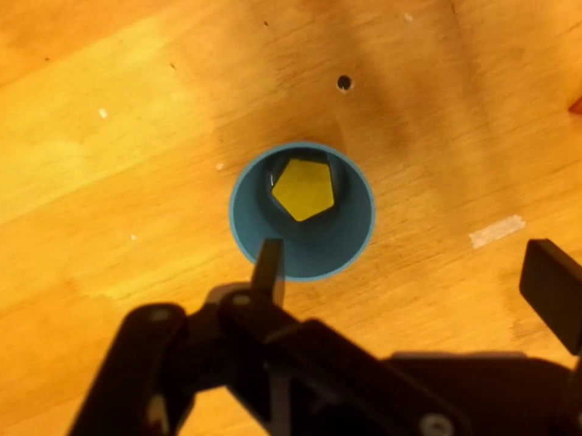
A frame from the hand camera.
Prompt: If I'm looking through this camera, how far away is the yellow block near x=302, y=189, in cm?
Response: Its depth is about 32 centimeters.

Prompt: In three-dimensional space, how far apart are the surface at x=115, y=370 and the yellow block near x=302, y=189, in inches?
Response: It comes to 9 inches.

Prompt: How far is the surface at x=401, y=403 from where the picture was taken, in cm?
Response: 7 centimeters from the camera.

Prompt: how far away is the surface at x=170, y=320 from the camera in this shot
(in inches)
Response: 4 inches, roughly.

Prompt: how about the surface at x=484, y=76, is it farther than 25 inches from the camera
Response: no

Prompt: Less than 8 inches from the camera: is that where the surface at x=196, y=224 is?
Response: no

